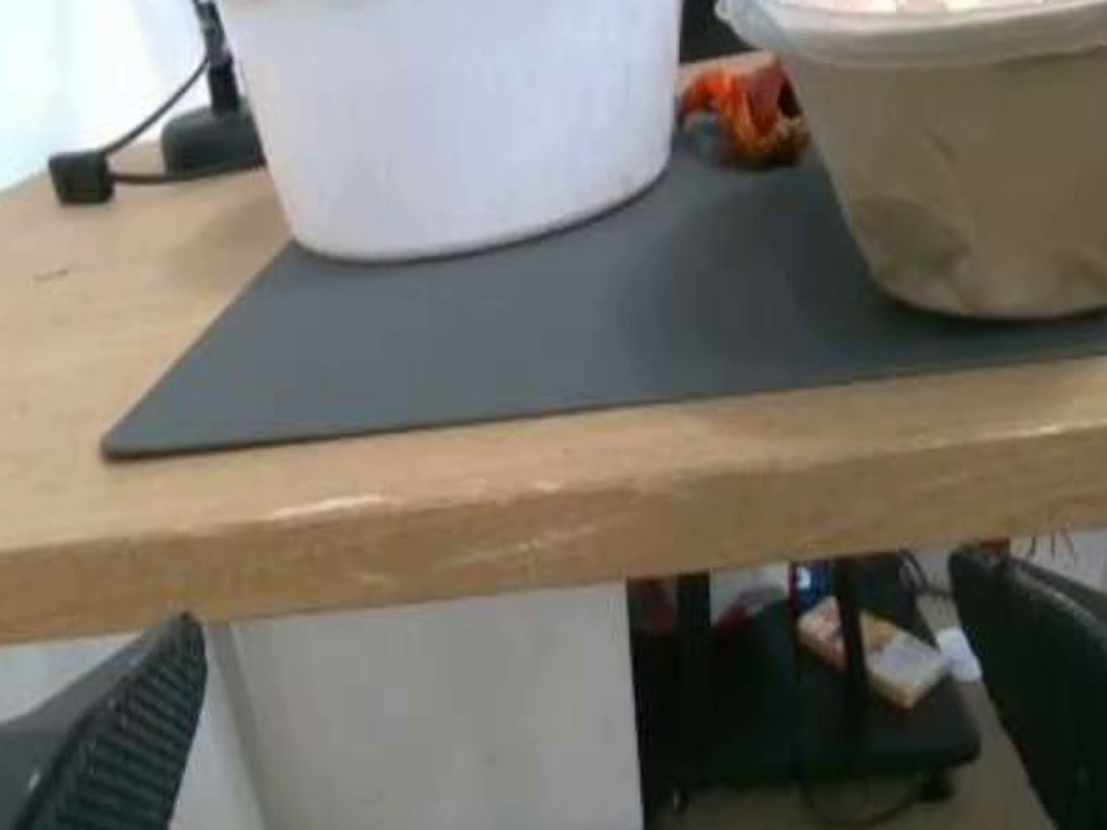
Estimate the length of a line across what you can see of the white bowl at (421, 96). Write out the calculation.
True size ≈ 17.6 cm
Edge pixels: (260, 128), (676, 48)
Size in pixels = √((676 − 260)² + (128 − 48)²) = 424 px
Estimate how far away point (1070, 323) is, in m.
0.23
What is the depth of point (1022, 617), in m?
0.10
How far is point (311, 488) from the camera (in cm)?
23.0
